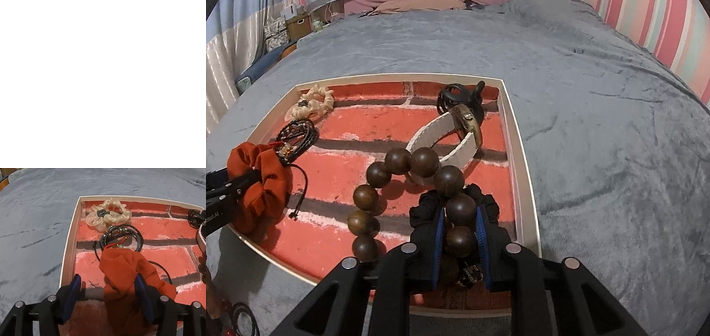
| farther from lens, the tray located at (71, 233) or the orange scrunchie located at (122, 272) | tray |
| farther from lens, the bed located at (30, 214) or the cream scrunchie located at (109, 214) | bed |
| farther from lens, the point at (55, 274) or the point at (138, 168) | point at (138, 168) |
